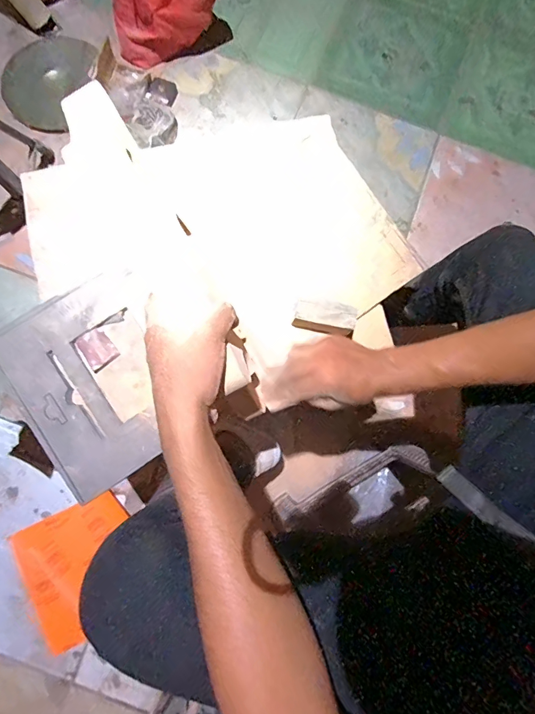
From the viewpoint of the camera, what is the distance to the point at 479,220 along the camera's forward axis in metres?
1.03

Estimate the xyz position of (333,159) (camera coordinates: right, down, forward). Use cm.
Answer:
(10.3, -31.3, 64.9)

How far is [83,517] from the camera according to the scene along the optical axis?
935 mm

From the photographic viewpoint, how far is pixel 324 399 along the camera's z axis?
47.9cm

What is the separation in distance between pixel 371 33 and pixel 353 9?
0.10 m

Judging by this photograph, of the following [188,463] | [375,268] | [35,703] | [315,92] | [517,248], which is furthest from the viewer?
[315,92]

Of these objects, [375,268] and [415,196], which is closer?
[375,268]

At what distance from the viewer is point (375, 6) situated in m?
1.18

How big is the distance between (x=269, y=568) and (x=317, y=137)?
62.7 cm

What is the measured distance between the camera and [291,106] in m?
1.13

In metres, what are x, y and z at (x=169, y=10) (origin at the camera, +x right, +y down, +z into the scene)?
(-0.244, -0.856, 0.999)

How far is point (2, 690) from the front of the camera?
89.1cm

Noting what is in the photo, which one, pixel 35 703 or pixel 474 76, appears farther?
pixel 474 76

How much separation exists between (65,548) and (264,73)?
132.9cm

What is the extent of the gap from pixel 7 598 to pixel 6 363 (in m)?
0.65

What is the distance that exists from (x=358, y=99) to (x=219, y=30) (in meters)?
0.44

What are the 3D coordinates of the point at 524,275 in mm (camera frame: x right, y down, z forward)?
(341, -107, 551)

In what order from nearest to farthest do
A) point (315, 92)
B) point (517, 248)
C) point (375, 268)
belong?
point (517, 248) < point (375, 268) < point (315, 92)

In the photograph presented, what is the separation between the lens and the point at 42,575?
2.984 feet

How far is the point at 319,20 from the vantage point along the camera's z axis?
3.802ft

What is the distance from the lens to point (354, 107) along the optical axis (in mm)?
1116

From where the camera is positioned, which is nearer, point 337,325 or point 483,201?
point 337,325

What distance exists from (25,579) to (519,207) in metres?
1.48
